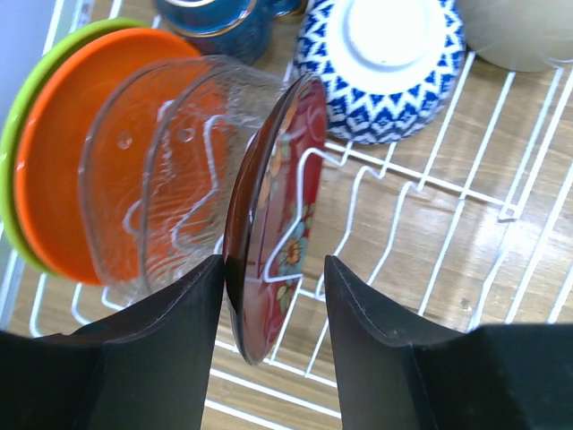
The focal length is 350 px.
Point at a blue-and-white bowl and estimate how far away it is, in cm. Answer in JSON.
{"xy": [387, 57], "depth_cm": 19.4}
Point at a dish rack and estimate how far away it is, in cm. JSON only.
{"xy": [516, 206], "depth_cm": 27.4}
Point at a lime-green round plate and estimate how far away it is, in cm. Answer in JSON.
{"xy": [94, 30], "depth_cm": 15.4}
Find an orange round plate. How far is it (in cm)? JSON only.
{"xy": [66, 107], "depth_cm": 15.0}
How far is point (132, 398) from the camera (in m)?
0.064
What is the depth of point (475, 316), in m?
0.280
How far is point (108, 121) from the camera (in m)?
0.152
